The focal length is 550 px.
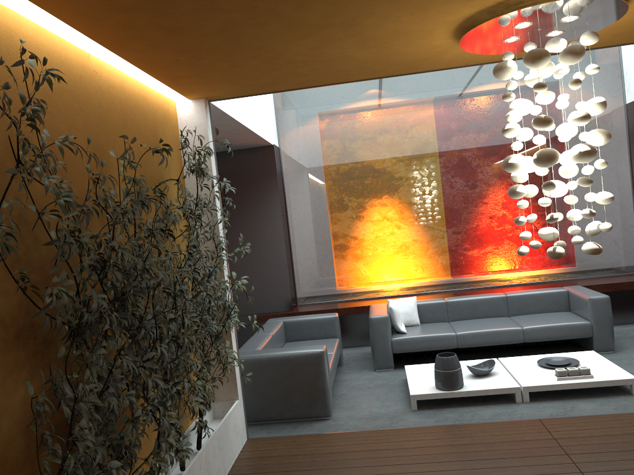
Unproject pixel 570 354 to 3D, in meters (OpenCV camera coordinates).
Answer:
(2.70, 1.24, 5.86)

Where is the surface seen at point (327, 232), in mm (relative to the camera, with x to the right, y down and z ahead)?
(163, -70, 8271)

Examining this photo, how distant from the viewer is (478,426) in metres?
4.57

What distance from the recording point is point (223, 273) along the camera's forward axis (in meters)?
4.69

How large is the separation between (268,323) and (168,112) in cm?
317

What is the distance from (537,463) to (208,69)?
3586 mm

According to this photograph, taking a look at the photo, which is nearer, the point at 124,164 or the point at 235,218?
the point at 124,164

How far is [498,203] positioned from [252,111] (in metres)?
3.83

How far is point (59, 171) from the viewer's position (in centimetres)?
281

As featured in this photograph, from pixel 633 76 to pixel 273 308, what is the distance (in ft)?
19.4

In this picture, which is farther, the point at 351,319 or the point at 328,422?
the point at 351,319

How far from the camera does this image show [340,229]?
8250 millimetres

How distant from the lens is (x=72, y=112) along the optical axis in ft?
9.85

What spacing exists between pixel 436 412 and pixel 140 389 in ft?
10.1

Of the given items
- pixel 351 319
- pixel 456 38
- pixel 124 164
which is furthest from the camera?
pixel 351 319

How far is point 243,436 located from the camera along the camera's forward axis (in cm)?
475

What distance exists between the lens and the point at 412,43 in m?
3.77

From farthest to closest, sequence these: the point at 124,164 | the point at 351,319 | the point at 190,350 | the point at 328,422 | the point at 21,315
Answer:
the point at 351,319 → the point at 328,422 → the point at 124,164 → the point at 190,350 → the point at 21,315

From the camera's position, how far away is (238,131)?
6.42 metres

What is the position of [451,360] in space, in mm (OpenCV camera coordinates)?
(1251, 1147, 5124)

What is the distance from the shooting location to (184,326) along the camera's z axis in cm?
320

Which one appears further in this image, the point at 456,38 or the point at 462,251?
the point at 462,251

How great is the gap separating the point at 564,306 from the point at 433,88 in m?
3.53
